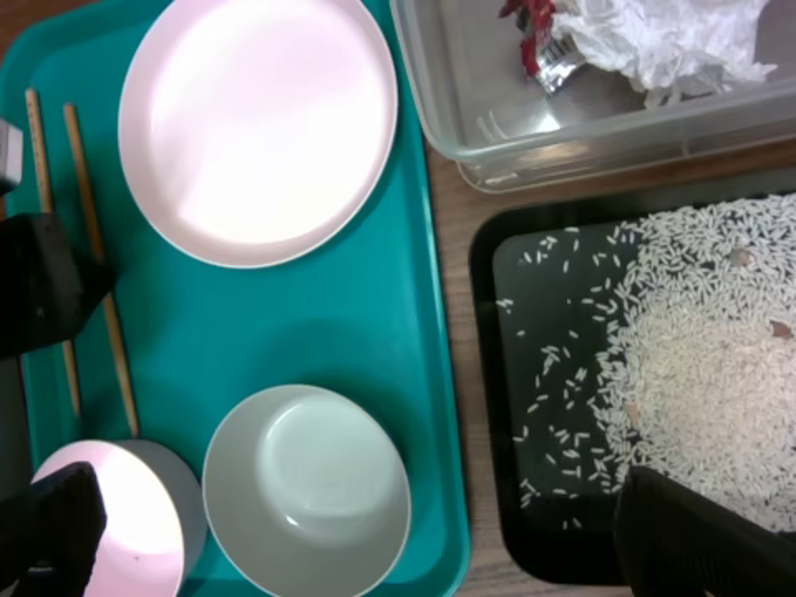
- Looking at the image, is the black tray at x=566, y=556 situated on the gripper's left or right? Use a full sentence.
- Relative to the end effector, the black tray at x=566, y=556 falls on the right.
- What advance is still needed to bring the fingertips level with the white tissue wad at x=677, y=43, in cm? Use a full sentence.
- The forward offset of the white tissue wad at x=677, y=43 from the gripper's fingertips along the gripper's axis is 18.7 centimetres.
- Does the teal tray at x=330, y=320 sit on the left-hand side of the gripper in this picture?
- yes
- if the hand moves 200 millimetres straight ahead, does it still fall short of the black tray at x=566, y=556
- no
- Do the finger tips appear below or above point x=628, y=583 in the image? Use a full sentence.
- In the image, the finger tips are above point x=628, y=583.
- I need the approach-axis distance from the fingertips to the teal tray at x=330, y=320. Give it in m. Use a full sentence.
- The approach-axis offset between the TCP and the teal tray at x=330, y=320 is 0.227 metres.
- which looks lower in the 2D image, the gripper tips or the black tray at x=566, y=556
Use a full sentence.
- The black tray at x=566, y=556 is lower in the 2D image.
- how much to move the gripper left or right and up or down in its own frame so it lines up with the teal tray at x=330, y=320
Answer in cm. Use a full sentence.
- To center the teal tray at x=330, y=320 on the tool axis, the gripper moves 1.8 centimetres left and 8.2 centimetres down.
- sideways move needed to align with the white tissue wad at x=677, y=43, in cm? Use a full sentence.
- Seen from the wrist camera, the white tissue wad at x=677, y=43 is offset from the fingertips by 13.9 centimetres right.
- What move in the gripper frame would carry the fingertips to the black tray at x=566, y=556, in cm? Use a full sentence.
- The TCP reaches the black tray at x=566, y=556 after a tool-frame translation of 11.5 centimetres right, 18.3 centimetres down and 13.9 centimetres forward.
